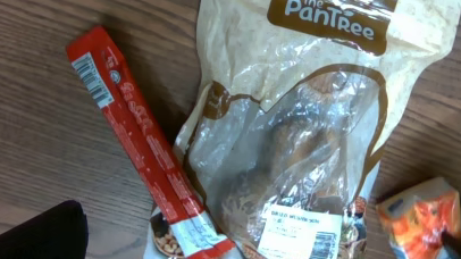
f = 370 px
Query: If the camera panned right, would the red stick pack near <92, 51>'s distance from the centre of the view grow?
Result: yes
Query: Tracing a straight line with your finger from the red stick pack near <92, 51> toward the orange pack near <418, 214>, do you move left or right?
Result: right
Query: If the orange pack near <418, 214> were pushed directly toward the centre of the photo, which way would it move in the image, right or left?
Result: left
